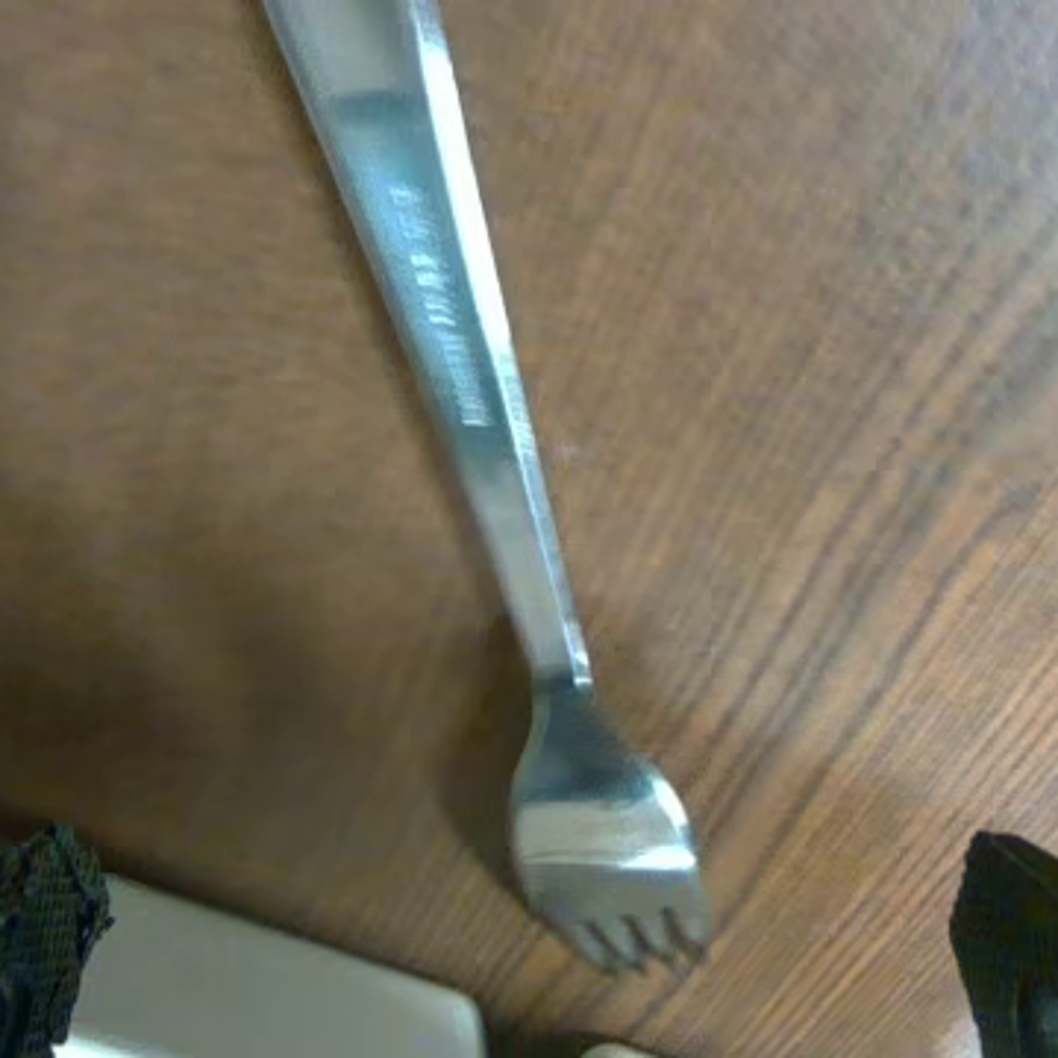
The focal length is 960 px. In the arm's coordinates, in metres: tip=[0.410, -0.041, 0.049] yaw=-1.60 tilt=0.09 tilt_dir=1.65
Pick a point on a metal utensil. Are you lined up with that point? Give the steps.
Metal utensil: at (598, 818)
Where the gripper would land: (549, 597)
Offset right in the image ≈ 0.009 m
Offset up in the image ≈ -0.038 m
Image right, in the arm's axes = (cos(yaw), sin(yaw)) = (cos(-1.60), sin(-1.60)) = (-0.029, -1.000)
Image up, in the arm's axes = (-sin(yaw), cos(yaw)) = (1.000, -0.029)
Move = offset right · image right + offset up · image up = 0.009 · (-0.029, -1.000) + (-0.038) · (1.000, -0.029) = (-0.038, -0.008) m
Target = tip + move = (0.410, -0.041) + (-0.038, -0.008) = (0.372, -0.049) m
Length of the move = √((-0.038)² + (-0.008)²) = 0.039 m
Lined up (within 0.02 m)? 0.039 ≥ 0.02, so no
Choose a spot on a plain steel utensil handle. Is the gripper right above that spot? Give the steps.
Plain steel utensil handle: at (362, 45)
Where the gripper would land: (549, 597)
Offset right in the image ≈ -0.023 m
Offset up in the image ≈ 0.076 m
Image right, in the arm's axes = (cos(yaw), sin(yaw)) = (cos(-1.60), sin(-1.60)) = (-0.029, -1.000)
Image up, in the arm's axes = (-sin(yaw), cos(yaw)) = (1.000, -0.029)
Move = offset right · image right + offset up · image up = -0.023 · (-0.029, -1.000) + 0.076 · (1.000, -0.029) = (0.077, 0.021) m
Target = tip + move = (0.410, -0.041) + (0.077, 0.021) = (0.487, -0.020) m
Length of the move = √(0.077² + 0.021²) = 0.080 m
Lined up (within 0.02 m)? 0.080 ≥ 0.02, so no
